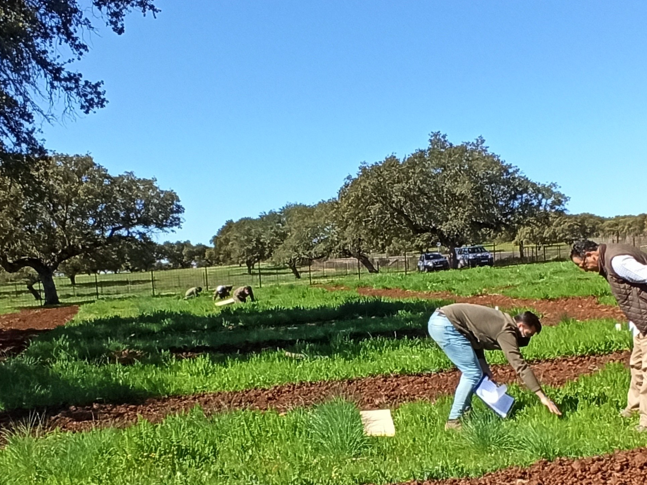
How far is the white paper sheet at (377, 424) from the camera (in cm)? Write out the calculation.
Edge pixels: (361, 422), (393, 422)
Real size ≈ 28.4 cm
Size in pixels = 393 - 361 = 32 px
Focal length ≈ 650 px
Distance = focal length × real size / size in pixels = 650 × 28.4 / 32 = 576.9 cm
